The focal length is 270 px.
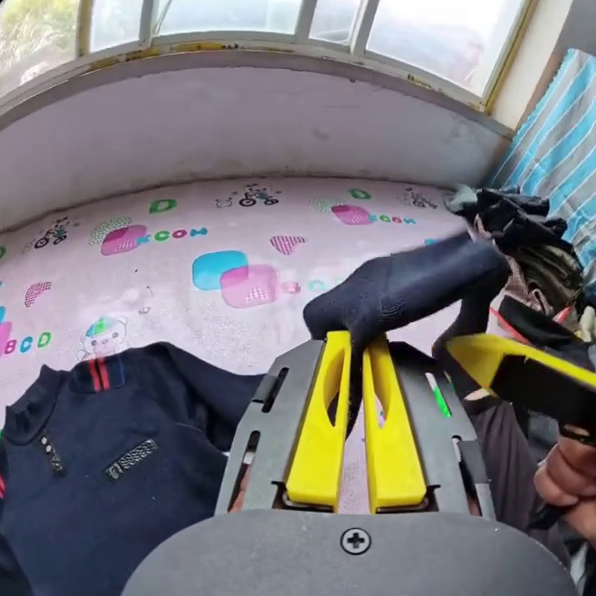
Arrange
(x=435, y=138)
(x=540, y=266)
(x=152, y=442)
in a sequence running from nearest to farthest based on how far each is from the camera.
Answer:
(x=152, y=442)
(x=540, y=266)
(x=435, y=138)

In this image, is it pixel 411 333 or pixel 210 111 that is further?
pixel 210 111

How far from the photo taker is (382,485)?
2.13 inches

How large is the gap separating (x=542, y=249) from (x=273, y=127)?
0.993 m

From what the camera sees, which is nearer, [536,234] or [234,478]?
[234,478]

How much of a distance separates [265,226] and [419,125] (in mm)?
793

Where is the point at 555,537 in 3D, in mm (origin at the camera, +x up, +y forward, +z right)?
(-315, 147, 333)

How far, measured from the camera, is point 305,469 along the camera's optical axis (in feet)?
0.202

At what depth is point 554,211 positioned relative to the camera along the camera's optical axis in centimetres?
77.1

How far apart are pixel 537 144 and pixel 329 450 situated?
145.8 centimetres

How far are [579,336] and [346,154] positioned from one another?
1.060 meters

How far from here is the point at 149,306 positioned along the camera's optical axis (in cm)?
52.6

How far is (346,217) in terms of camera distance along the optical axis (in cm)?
82.1

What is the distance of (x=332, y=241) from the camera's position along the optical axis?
0.723 m

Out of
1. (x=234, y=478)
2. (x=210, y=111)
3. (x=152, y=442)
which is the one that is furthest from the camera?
(x=210, y=111)

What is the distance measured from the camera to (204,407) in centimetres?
27.1

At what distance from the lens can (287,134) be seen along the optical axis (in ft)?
2.973

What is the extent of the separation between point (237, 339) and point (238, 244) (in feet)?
0.932

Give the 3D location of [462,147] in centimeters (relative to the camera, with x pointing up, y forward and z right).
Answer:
(74.1, 101.0, 72.1)

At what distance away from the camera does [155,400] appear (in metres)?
0.268

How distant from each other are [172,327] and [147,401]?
0.816 ft

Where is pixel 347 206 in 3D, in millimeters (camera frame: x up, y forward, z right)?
(310, 875, 156)

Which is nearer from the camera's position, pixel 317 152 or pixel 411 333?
pixel 411 333
